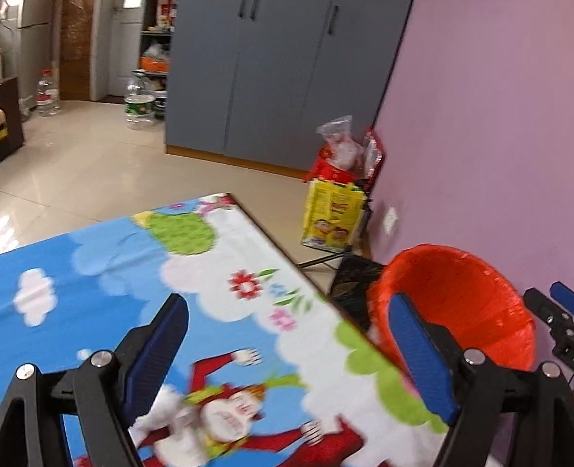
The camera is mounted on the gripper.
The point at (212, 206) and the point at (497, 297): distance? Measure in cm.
48.5 cm
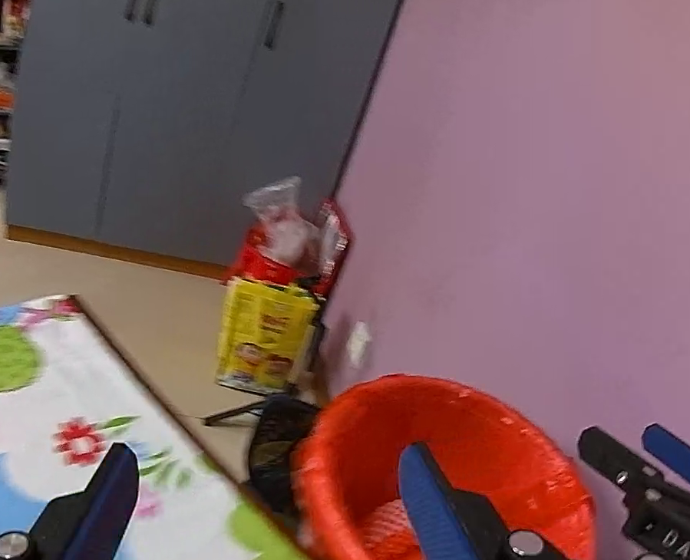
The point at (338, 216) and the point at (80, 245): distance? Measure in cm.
96.6 cm
